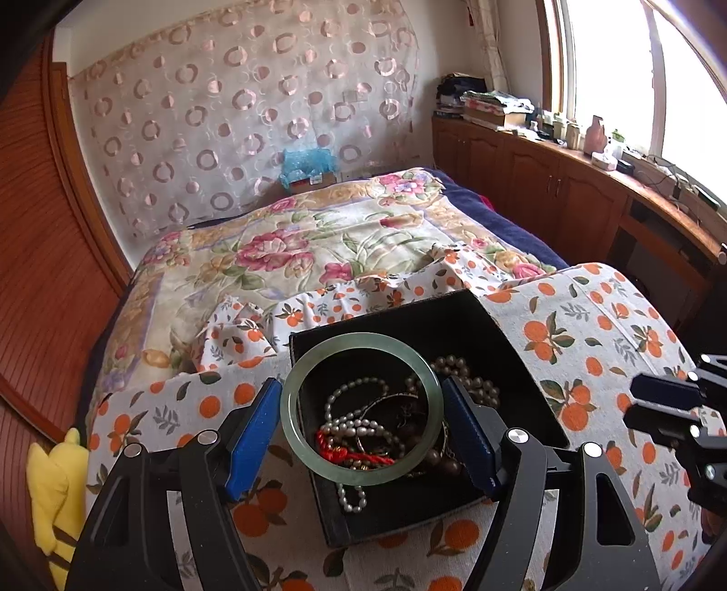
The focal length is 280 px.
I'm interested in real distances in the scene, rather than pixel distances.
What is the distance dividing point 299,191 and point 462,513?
1.724 metres

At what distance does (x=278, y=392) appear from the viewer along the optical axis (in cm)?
11.3

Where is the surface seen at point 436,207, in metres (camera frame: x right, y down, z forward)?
(0.287, -0.397, 1.023)

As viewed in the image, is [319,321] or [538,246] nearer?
[319,321]

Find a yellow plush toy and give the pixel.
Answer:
(50, 496)

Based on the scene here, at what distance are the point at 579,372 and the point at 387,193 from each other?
1116 millimetres

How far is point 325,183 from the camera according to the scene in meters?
1.594

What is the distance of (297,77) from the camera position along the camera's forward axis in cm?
128.2

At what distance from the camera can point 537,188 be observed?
1.154 metres

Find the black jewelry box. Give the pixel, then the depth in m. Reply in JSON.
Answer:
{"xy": [506, 348], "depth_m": 0.153}

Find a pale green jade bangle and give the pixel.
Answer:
[296,428]

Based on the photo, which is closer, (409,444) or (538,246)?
(409,444)

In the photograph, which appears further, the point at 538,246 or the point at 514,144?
the point at 514,144

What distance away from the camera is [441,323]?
7.59 inches

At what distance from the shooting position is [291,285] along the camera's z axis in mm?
750

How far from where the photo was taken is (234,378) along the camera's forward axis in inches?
8.62

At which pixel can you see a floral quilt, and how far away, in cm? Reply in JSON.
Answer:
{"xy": [318, 241], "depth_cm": 91.2}

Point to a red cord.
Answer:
(359,457)

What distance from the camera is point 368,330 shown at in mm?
182

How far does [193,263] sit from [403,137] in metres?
1.643

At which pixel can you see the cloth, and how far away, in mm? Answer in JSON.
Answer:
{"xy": [591, 328], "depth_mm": 214}

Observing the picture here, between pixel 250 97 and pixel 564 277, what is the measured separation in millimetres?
1874

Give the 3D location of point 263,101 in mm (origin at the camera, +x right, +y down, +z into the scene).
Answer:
(-625, -1308, 1317)
